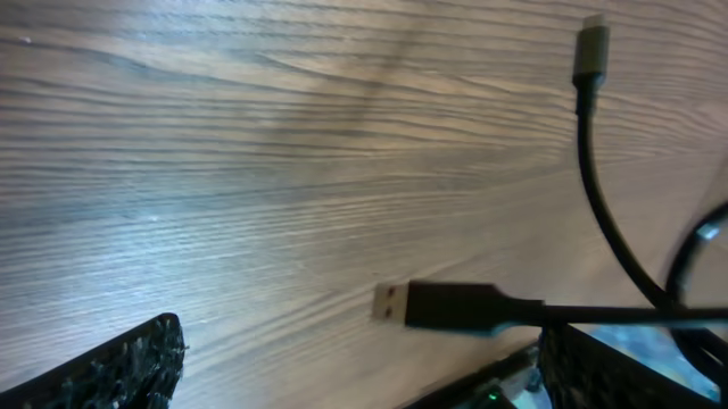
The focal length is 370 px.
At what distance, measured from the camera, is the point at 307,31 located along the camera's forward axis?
18.8cm

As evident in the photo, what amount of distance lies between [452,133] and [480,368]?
0.361 meters

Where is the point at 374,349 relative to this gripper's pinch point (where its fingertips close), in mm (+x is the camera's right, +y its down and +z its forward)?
(10, 101, 250)

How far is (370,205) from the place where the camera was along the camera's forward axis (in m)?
0.263

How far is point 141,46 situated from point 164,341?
0.426 feet

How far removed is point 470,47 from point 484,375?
421mm

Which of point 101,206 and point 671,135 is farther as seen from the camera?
point 671,135

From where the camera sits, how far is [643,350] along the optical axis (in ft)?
2.712

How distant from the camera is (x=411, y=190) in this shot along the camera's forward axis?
278 millimetres

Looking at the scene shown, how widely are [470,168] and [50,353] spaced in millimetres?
295

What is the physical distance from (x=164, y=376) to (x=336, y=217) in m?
0.170

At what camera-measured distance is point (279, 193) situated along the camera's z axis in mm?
221

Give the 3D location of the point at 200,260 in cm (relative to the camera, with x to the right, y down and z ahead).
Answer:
(-9.5, 3.2, 21.3)

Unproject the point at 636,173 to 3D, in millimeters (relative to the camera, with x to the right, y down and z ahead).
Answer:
(360, -42, 486)

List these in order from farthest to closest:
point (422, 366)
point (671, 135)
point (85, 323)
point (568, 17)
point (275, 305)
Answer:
1. point (671, 135)
2. point (422, 366)
3. point (568, 17)
4. point (275, 305)
5. point (85, 323)

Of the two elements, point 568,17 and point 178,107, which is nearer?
point 178,107

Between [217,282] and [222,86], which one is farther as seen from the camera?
[217,282]

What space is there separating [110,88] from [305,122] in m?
0.092

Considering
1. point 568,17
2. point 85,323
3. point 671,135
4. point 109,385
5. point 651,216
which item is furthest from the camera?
point 651,216

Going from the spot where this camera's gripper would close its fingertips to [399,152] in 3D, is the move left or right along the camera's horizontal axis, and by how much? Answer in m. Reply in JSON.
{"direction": "right", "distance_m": 0.025}

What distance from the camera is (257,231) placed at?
0.224 m

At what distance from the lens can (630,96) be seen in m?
0.390

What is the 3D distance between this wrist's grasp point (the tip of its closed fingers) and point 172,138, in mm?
139

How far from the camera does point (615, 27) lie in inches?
12.79

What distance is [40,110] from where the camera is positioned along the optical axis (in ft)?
0.483

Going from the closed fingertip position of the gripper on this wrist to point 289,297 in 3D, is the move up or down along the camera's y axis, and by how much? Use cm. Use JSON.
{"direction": "down", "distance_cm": 3.1}

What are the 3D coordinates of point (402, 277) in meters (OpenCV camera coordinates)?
(0.032, 0.063, 0.319)
